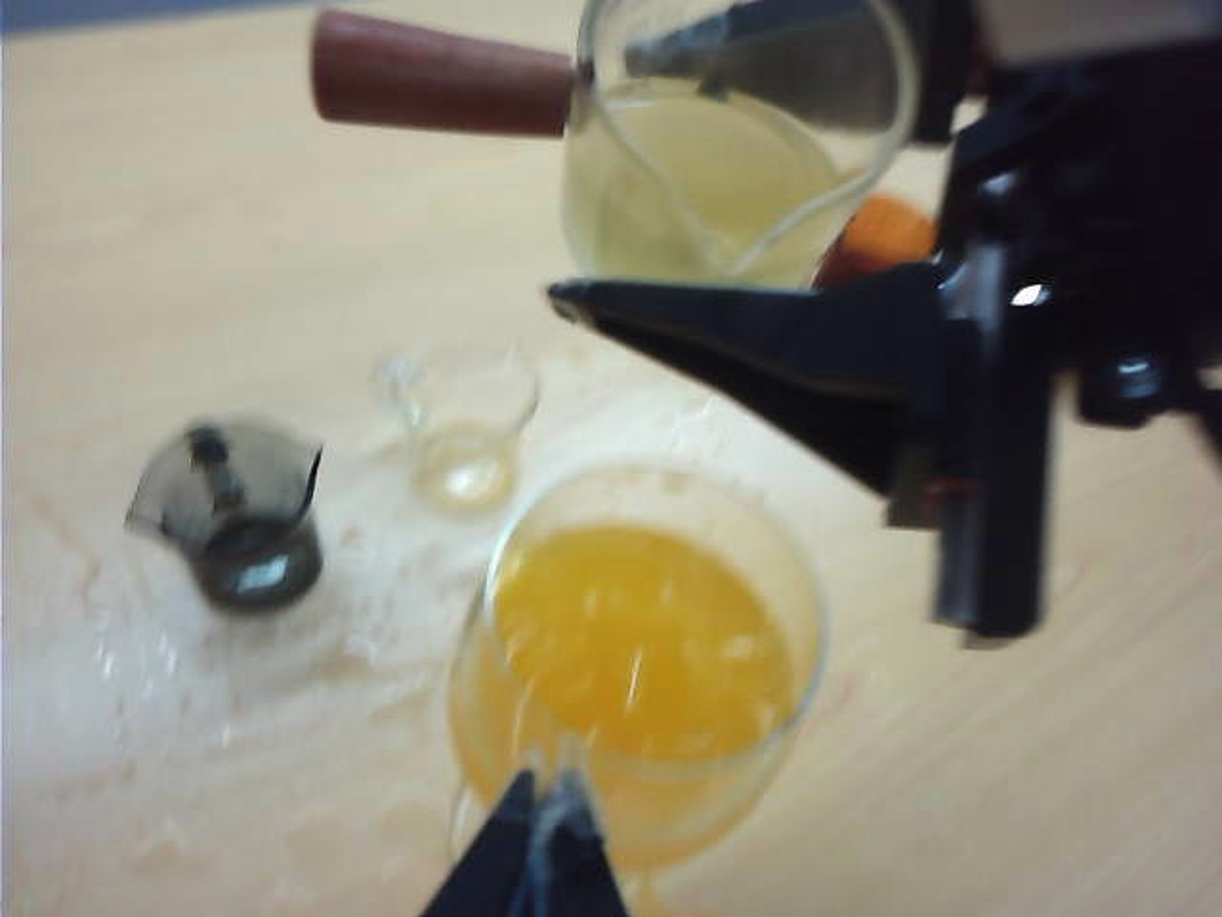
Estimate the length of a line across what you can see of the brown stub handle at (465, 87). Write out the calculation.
Actual span ≈ 4.5 cm
Opposite edges: (311, 61), (567, 104)
Apparent span = √((567 - 311)² + (104 - 61)²) = 260 px
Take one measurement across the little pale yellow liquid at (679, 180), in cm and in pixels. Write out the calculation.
Actual span ≈ 5.2 cm
Opposite edges: (566, 176), (835, 187)
Apparent span = √((835 - 566)² + (187 - 176)²) = 269 px
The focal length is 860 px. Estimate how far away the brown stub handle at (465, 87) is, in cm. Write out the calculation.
Distance from the camera = focal length × actual span / apparent span = 860 × 4.5 / 260 = 14.9 cm
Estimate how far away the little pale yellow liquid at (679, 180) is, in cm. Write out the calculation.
Distance from the camera = focal length × actual span / apparent span = 860 × 5.2 / 269 = 16.6 cm
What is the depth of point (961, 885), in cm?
33.5
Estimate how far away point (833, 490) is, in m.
0.437
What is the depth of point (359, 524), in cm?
38.3
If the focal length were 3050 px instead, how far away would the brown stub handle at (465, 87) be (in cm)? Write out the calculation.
Distance from the camera = focal length × actual span / apparent span = 3050 × 4.5 / 260 = 52.8 cm
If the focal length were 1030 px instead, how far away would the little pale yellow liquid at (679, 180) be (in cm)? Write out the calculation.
Distance from the camera = focal length × actual span / apparent span = 1030 × 5.2 / 269 = 19.9 cm
